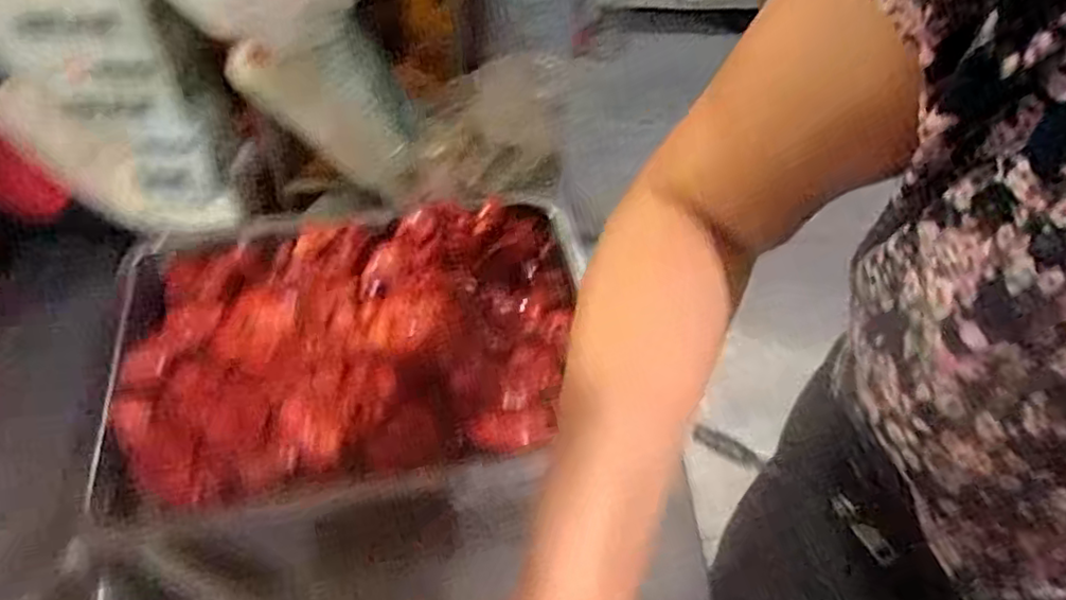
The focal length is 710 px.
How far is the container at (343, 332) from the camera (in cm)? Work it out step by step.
Endpoints: (108, 385), (569, 322)
True span ~ 35.7 cm
Apparent span = sqrt((569 - 108)**2 + (385 - 322)**2) = 465 px
Distance from the camera = focal length * true span / apparent span = 710 * 35.7 / 465 = 54.5 cm
